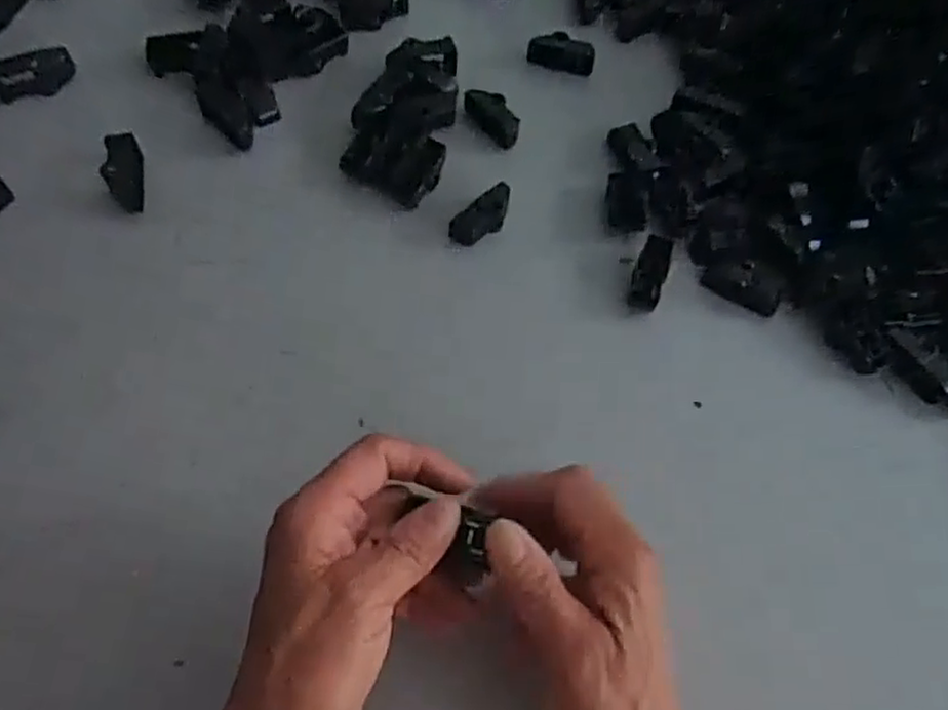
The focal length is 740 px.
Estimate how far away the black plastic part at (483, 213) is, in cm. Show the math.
Edge pixels: (449, 238), (510, 189)
Physical size: about 4.8 cm
Size in the image = sqrt((510 - 449)^2 + (238 - 189)^2) = 78 px
Distance from the camera = focal length * physical size / size in the image = 740 * 4.8 / 78 = 45.5 cm
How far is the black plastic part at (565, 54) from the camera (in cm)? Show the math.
Edge pixels: (528, 44), (594, 59)
Physical size: about 4.8 cm
Size in the image = sqrt((594 - 528)^2 + (59 - 44)^2) = 68 px
Distance from the camera = focal length * physical size / size in the image = 740 * 4.8 / 68 = 52.2 cm
